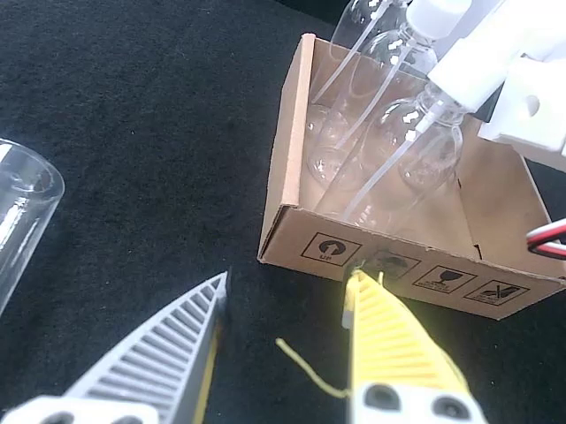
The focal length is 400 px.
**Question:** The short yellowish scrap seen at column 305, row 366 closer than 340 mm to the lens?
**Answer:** yes

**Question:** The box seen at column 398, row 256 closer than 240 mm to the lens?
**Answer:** yes

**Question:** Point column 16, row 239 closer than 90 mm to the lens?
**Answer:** no

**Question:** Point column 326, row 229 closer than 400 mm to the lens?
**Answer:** yes

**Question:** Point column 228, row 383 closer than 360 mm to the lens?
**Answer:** yes

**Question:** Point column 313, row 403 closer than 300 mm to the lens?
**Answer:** yes

